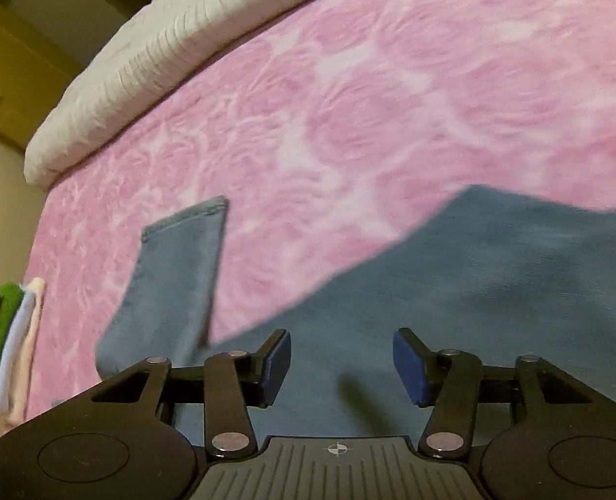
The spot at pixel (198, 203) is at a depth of 0.406 m.
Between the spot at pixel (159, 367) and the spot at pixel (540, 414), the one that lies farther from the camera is the spot at pixel (159, 367).
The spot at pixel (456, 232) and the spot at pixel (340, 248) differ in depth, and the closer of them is the spot at pixel (456, 232).
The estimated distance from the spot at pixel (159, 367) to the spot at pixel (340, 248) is 0.200 m.
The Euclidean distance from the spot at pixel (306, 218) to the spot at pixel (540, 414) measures 0.259 m.
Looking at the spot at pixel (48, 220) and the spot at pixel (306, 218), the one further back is the spot at pixel (48, 220).
